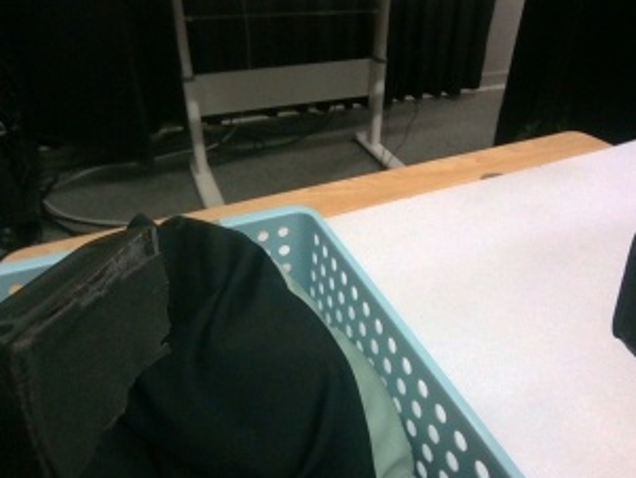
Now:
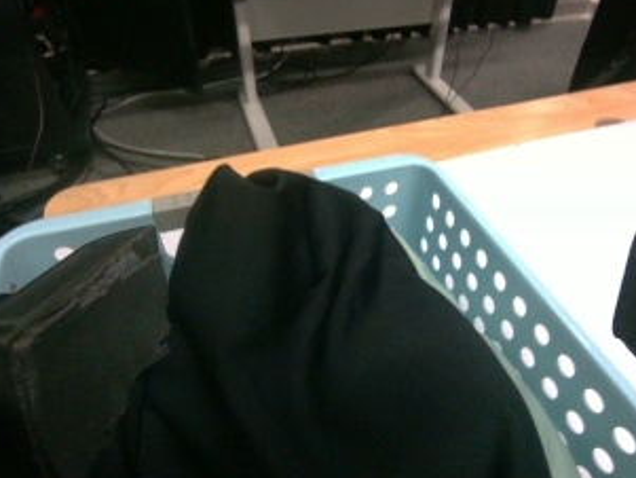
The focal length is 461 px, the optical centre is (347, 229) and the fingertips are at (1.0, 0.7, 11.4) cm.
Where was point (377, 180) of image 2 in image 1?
[271, 226]
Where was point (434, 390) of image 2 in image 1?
[284, 361]
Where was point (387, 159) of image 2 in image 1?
[279, 209]
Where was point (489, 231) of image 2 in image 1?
[347, 257]
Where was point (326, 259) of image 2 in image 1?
[216, 280]
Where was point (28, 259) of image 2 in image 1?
out of view
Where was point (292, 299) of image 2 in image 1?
[187, 306]
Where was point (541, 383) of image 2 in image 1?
[396, 383]
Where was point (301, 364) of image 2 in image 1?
[191, 350]
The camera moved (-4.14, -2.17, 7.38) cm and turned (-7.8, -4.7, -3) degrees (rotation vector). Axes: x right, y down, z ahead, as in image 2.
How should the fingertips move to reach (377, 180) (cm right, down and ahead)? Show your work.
Same point in image 1: (271, 226)
Lens distortion: small
Without the rotation = (271, 226) rotated by (7.8, 4.7, 3) degrees = (311, 160)
Disparity in x = 311 - 377 = -66 px
Pixels from centre = 311 - 347 = -36 px
Depth = (focal length · move right - pixels from centre · move ahead) / disparity = (461 · (-4.14) - (-36) · 7.38) / (-66) = (-1908.54 - (-265.68)) / (-66) = -1642.86 / (-66) = 24.9 cm
Right of the camera = (x - centre x) · depth / focal length = (377 - 347) · 24.9 / 461 = 1.6 cm
Down from the camera = (y - centre y) · depth / focal length = (180 - 229) · 24.9 / 461 = -2.6 cm
From the fingertips = (right, down, depth) - fingertips = (1.6, -2.6, 24.9) - (1.0, 0.7, 11.4) = (0.6, -3.3, 13.5) cm
Between the fingers? no
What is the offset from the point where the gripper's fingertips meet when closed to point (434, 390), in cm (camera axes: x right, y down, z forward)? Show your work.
Same point in image 1: (284, 361)
Lens distortion: small
Without the rotation = (284, 361) rotated by (7.8, 4.7, 3) degrees = (319, 292)
Disparity in x = 319 - 434 = -115 px
Pixels from centre = 319 - 347 = -28 px
Depth = (focal length · move right - pixels from centre · move ahead) / disparity = (461 · (-4.14) - (-28) · 7.38) / (-115) = (-1908.54 - (-206.64)) / (-115) = -1701.9 / (-115) = 14.8 cm
Right of the camera = (x - centre x) · depth / focal length = (434 - 347) · 14.8 / 461 = 2.8 cm
Down from the camera = (y - centre y) · depth / focal length = (390 - 229) · 14.8 / 461 = 5.2 cm
From the fingertips = (right, down, depth) - fingertips = (2.8, 5.2, 14.8) - (1.0, 0.7, 11.4) = (1.8, 4.5, 3.4) cm
Between the fingers? no
